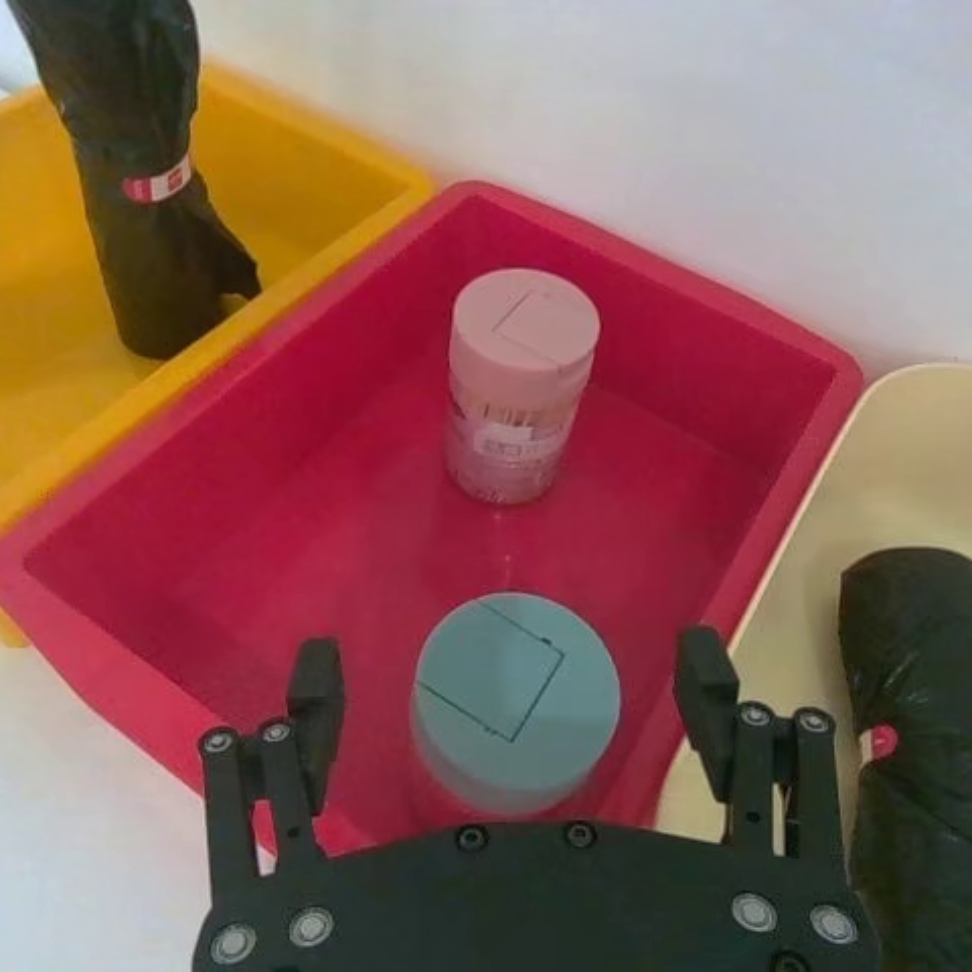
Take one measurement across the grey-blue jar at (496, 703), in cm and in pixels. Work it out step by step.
Actual size ≈ 4.9 cm
Edge pixels: (414, 703), (620, 703)
Apparent size = 620 - 414 = 206 px
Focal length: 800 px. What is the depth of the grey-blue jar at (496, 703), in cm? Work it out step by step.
Depth = focal length × actual size / apparent size = 800 × 4.9 / 206 = 19.0 cm
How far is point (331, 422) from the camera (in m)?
0.320
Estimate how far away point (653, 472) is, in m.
0.335
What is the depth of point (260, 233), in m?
0.394
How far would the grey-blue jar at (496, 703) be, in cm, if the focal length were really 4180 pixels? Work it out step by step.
Depth = focal length × actual size / apparent size = 4180 × 4.9 / 206 = 99.4 cm
